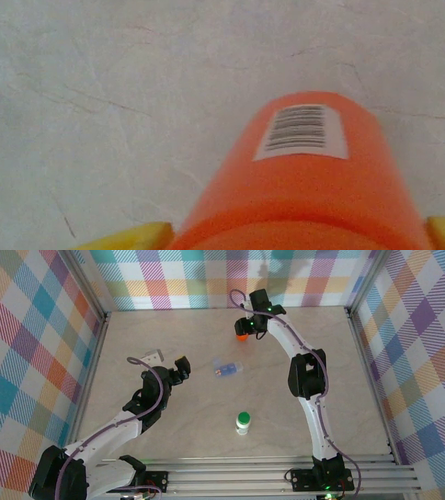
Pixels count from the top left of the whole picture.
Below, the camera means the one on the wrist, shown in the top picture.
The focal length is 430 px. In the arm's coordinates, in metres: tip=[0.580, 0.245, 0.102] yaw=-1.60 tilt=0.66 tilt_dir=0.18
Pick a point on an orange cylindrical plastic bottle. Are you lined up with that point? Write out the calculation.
Orange cylindrical plastic bottle: pixel (302, 169)
Going straight down, the gripper lands at: (287, 245)
Error right in the image ≈ 0.007 m
Error up in the image ≈ 0.016 m
Image right, in the arm's axes = (cos(yaw), sin(yaw)) = (cos(-1.60), sin(-1.60)) = (-0.029, -1.000)
Image up, in the arm's axes = (-sin(yaw), cos(yaw)) = (1.000, -0.029)
Move = error right · image right + error up · image up = 0.007 · (-0.029, -1.000) + 0.016 · (1.000, -0.029) = (0.016, -0.007) m
Goal = tip + move = (0.580, 0.245) + (0.016, -0.007) = (0.596, 0.238) m
Distance to move = √(0.016² + (-0.007)²) = 0.017 m
Lined up (within 0.02 m)? 0.017 < 0.02, so yes
